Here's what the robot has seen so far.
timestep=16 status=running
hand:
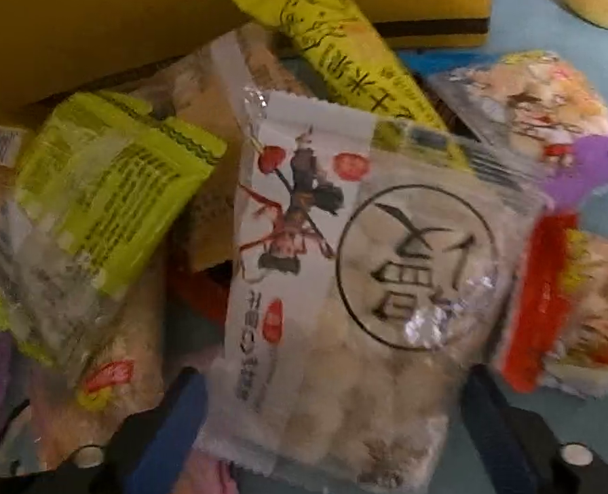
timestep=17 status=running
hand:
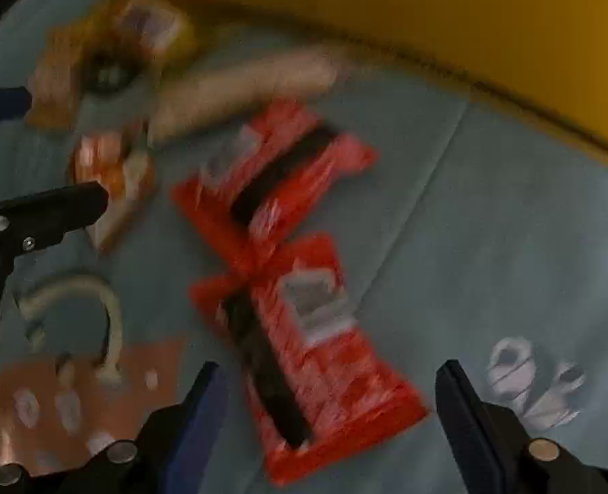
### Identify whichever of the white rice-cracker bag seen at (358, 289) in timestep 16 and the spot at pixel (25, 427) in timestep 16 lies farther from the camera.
the spot at pixel (25, 427) in timestep 16

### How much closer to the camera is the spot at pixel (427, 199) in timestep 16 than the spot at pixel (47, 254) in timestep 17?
108 mm

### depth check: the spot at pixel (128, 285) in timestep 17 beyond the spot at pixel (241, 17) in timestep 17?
no

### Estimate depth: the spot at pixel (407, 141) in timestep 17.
about 197 mm

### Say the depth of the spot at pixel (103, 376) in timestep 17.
about 175 mm

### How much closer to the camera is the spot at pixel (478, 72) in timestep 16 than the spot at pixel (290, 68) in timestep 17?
73 mm

